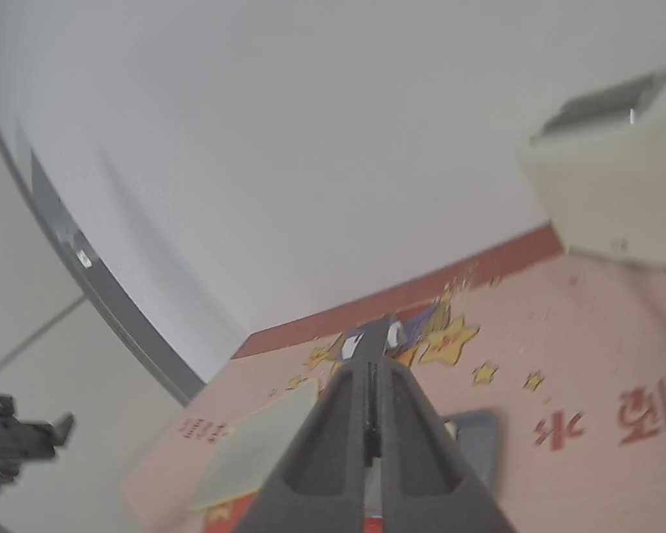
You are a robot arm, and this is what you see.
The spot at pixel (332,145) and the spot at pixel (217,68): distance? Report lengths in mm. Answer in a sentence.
The distance from the spot at pixel (332,145) to the spot at pixel (217,68) is 258 mm.

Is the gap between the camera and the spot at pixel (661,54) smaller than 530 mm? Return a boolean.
True

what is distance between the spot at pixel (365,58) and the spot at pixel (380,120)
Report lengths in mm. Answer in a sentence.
distance from the spot at pixel (365,58) to the spot at pixel (380,120) is roughly 94 mm

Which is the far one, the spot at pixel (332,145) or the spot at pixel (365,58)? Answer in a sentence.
Of the pair the spot at pixel (332,145) and the spot at pixel (365,58), the one farther out is the spot at pixel (332,145).

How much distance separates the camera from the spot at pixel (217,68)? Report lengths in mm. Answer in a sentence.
From the viewpoint of this photo, the spot at pixel (217,68) is 520 mm away.

